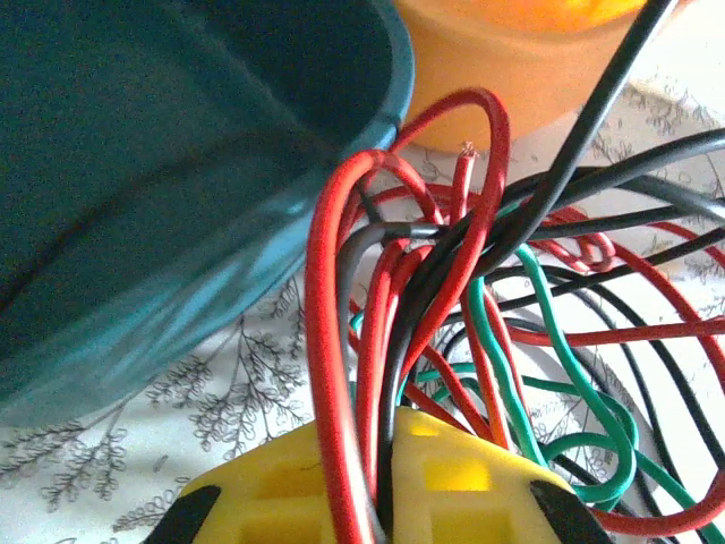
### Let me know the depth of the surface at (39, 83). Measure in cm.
About 17 cm from the camera.

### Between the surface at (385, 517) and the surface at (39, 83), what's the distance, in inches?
Best guess: 8 in.

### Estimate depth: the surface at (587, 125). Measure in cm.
Somewhere near 7 cm.

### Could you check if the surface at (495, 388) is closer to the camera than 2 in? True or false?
False

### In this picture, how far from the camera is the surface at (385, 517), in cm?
Depth: 6 cm.

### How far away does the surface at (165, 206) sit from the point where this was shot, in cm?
About 15 cm.

